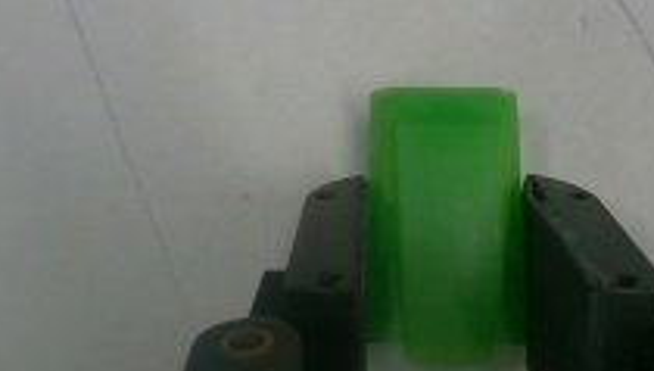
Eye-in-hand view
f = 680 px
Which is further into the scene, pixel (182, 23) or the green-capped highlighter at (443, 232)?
pixel (182, 23)
